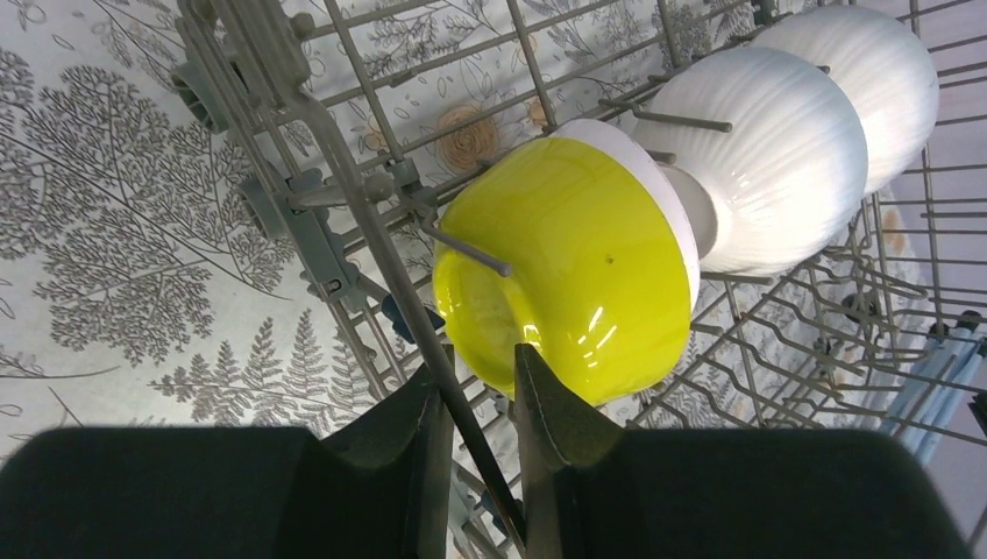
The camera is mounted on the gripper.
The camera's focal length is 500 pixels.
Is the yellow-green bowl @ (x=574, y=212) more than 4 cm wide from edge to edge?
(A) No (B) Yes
(B) Yes
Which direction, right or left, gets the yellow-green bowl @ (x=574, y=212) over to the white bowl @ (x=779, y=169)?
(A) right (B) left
(A) right
